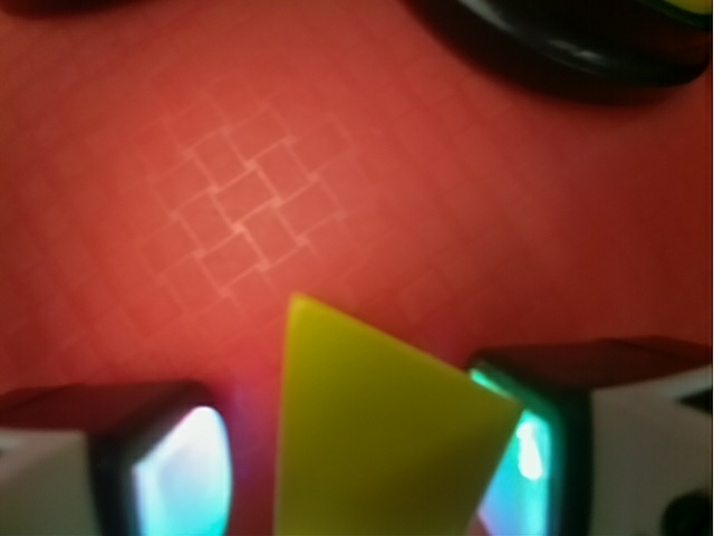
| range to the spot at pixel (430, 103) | 3.0 inches. |
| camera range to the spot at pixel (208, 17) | 2.9 inches. |
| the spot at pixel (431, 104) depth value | 3.0 inches. |
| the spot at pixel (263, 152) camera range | 2.9 inches. |
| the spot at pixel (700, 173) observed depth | 3.1 inches. |
